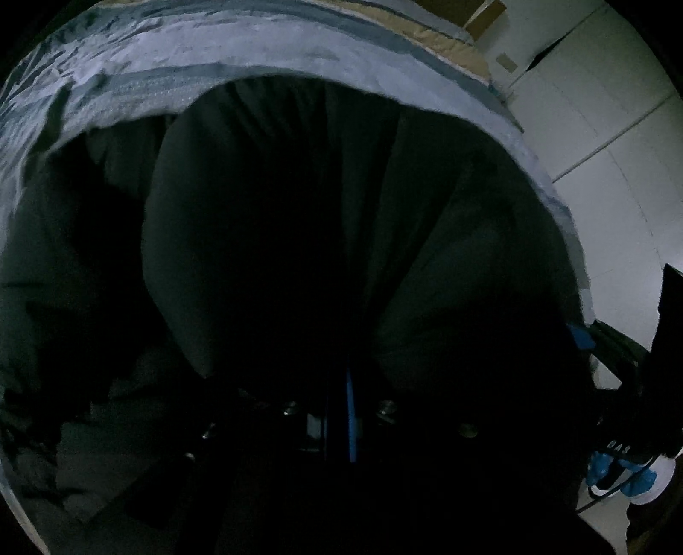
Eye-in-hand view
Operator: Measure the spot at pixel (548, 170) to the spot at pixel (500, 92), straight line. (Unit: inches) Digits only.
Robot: 25.3
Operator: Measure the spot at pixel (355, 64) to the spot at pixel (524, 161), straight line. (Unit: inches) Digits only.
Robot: 19.1
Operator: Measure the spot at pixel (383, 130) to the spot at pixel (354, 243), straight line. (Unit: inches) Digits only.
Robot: 3.0
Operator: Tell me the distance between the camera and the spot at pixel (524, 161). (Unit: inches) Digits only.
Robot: 19.3
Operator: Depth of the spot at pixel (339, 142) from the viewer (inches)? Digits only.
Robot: 5.4
